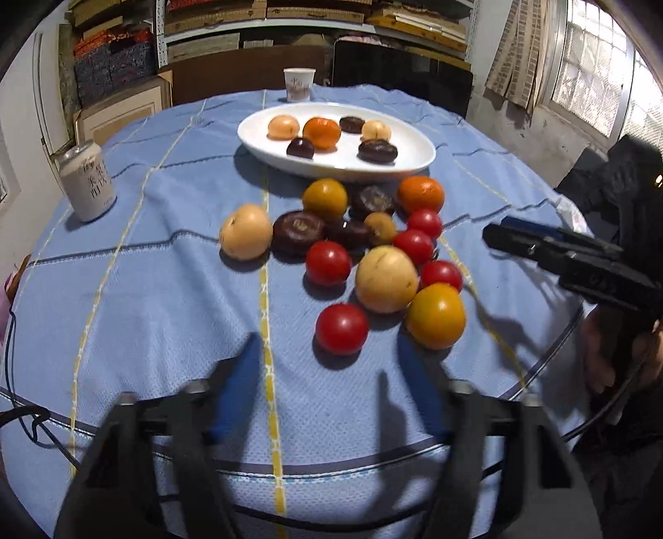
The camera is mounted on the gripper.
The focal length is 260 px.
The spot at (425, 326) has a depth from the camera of 13 centimetres.
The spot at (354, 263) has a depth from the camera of 19 centimetres.
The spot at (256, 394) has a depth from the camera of 12 centimetres.
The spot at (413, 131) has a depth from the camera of 33 centimetres.
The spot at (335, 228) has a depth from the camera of 18 centimetres.
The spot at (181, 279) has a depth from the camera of 17 centimetres.
